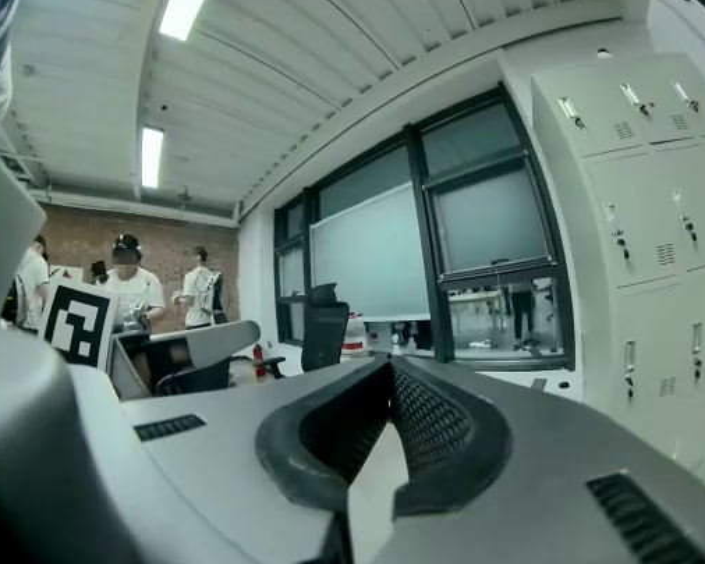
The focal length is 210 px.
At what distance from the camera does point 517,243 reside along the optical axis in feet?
3.67

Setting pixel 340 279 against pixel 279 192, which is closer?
pixel 340 279

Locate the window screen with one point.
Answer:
[495,217]

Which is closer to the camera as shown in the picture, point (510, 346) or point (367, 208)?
point (510, 346)

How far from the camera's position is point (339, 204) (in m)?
2.43

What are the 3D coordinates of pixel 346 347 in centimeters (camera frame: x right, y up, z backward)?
(-6.0, -56.0, -180.1)

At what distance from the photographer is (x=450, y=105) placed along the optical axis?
1.29 m

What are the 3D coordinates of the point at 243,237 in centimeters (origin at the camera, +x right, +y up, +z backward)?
(-197.9, 75.0, -360.2)

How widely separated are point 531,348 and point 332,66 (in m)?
2.68

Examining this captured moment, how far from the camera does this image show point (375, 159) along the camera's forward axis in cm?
201.8

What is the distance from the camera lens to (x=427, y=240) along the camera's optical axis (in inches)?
58.42

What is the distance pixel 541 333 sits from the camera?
1086mm

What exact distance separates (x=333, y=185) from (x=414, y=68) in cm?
162.2

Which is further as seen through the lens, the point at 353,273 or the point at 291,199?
the point at 291,199

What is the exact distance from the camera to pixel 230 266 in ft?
11.99

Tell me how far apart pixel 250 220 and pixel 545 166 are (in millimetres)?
3919

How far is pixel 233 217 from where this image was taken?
3.47 metres

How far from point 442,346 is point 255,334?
5.007 feet
